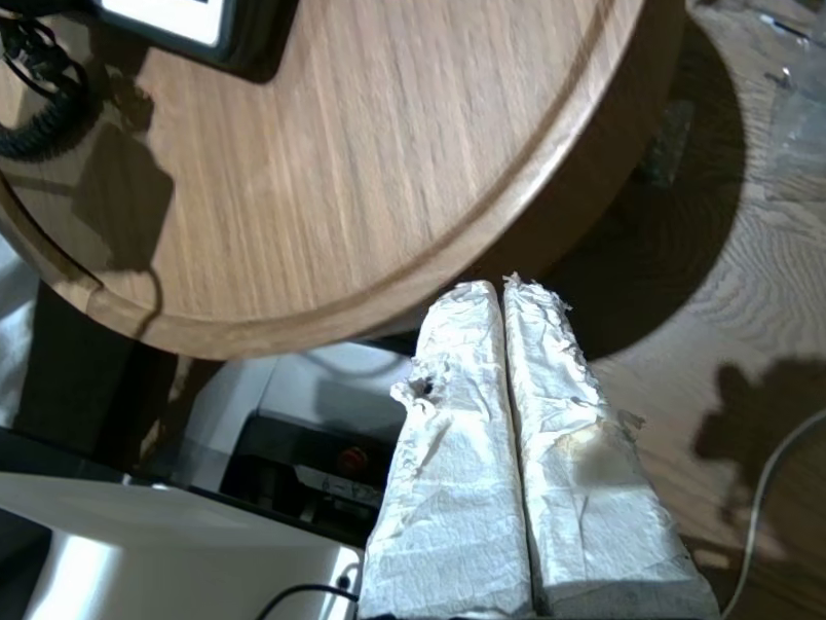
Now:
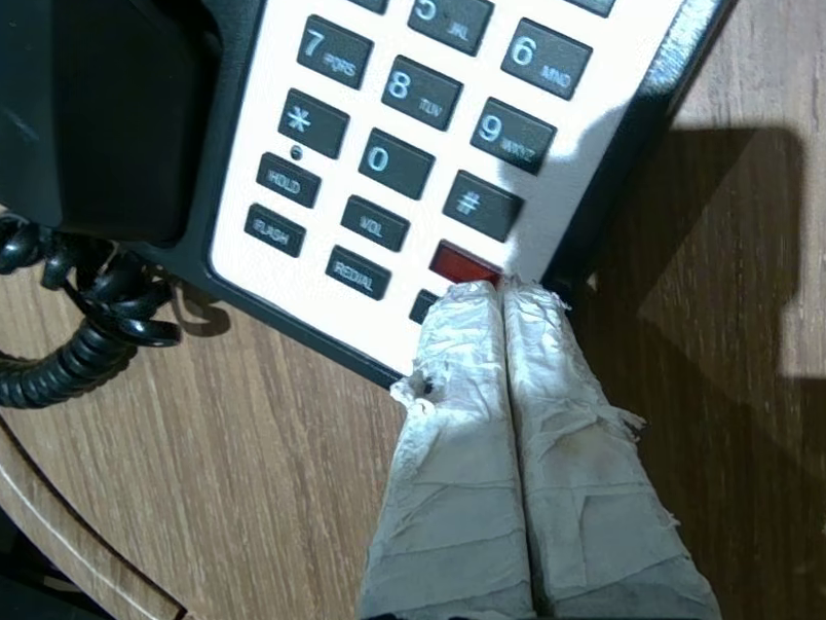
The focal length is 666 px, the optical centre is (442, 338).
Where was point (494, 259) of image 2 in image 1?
out of view
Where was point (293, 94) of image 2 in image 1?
out of view
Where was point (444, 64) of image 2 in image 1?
out of view
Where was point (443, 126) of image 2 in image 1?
out of view
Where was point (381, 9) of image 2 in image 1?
out of view
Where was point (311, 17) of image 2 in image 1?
out of view
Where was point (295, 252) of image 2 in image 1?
out of view
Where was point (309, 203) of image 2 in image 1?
out of view
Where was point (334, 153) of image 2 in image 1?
out of view
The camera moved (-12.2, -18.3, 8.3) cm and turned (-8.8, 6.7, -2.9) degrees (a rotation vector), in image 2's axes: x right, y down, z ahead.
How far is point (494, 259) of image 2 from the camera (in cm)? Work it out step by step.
In image 1: out of view, so can't triangulate
Depth by eye ~ 13.5 cm
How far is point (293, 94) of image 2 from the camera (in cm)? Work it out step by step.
In image 1: out of view, so can't triangulate
Depth by eye ~ 13.5 cm
